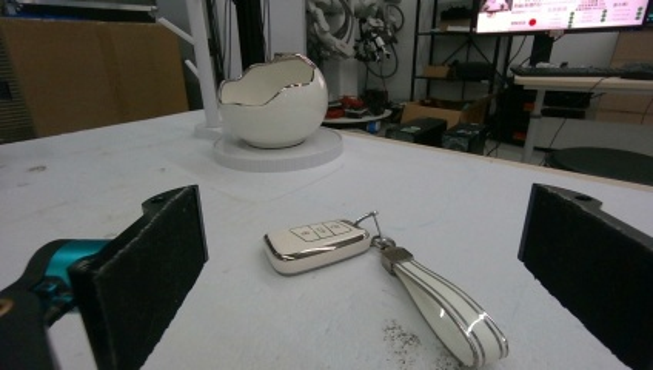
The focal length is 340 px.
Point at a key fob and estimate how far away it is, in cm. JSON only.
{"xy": [307, 247], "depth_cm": 21.0}
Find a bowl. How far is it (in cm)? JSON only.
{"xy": [273, 102], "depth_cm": 35.8}
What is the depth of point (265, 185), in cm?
33.7
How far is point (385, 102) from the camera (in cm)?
337.1
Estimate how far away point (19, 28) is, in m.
1.14
